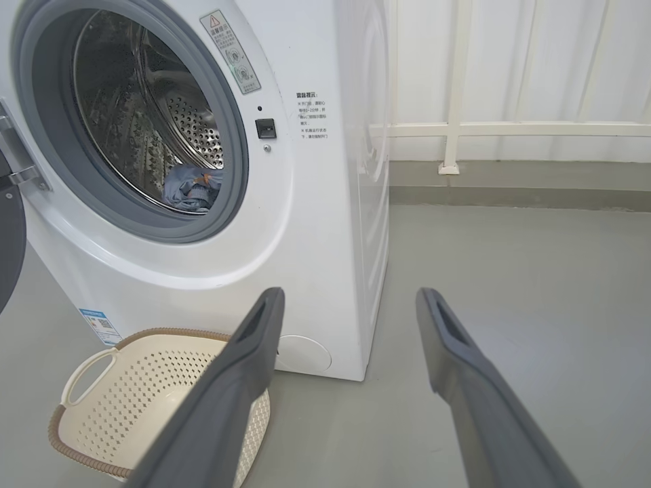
which one is more distant the spot at <206, 282> or the railing at pixel <584, 129> -> The railing at pixel <584, 129>.
Check whether the distance from the camera to the spot at <648, 351> is below 0.2 meters. -> No.
How far does the camera sit from the spot at <376, 256>? -> Around 0.63 meters.
what is distance of the spot at <489, 149> to the camera -> Around 1.11 meters.
